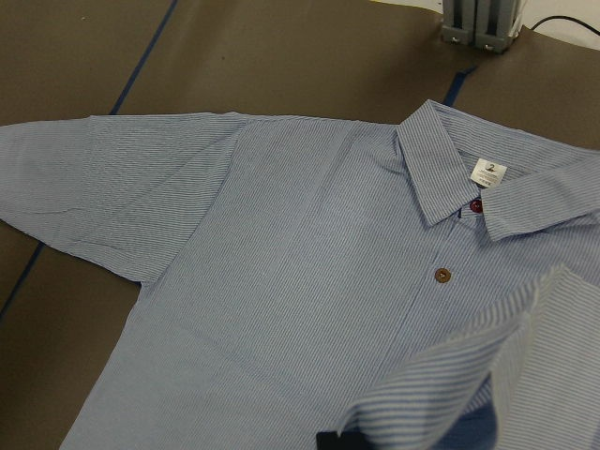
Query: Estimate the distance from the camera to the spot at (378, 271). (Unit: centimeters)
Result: around 41.3 centimeters
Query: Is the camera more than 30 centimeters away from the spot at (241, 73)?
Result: yes
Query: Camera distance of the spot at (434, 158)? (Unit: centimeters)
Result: around 41.8 centimeters
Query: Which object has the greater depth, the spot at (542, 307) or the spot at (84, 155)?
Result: the spot at (84, 155)
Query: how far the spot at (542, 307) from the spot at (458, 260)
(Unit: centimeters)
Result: around 8.2 centimeters
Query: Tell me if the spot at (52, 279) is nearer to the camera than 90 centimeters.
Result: yes
